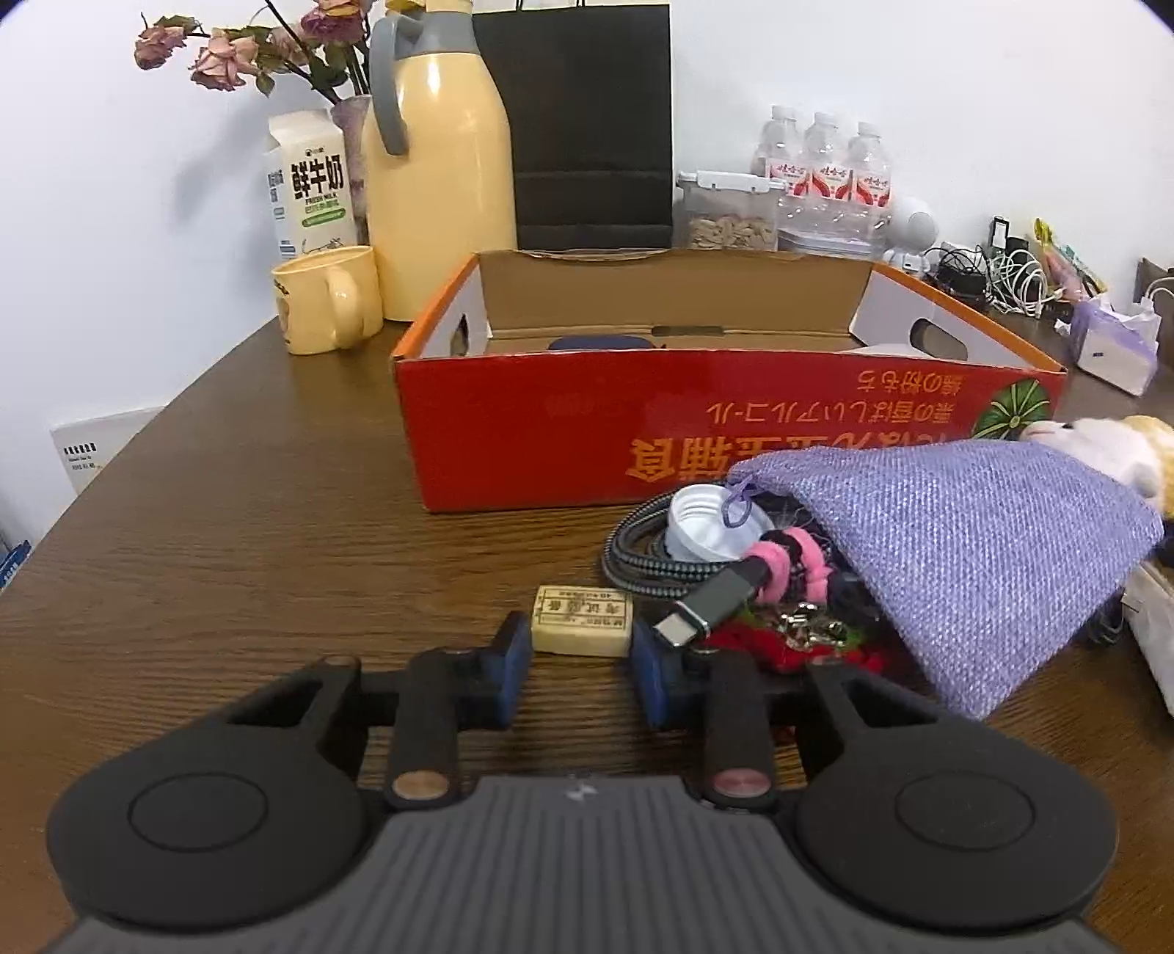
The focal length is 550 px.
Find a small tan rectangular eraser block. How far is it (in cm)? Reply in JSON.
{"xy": [572, 621], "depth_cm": 16.0}
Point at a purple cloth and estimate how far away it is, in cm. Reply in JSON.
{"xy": [988, 548], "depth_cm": 12.0}
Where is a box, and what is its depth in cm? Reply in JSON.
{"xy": [752, 365], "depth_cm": 19.4}
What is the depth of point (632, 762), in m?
0.139
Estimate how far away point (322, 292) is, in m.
0.387
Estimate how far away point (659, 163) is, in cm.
51.2
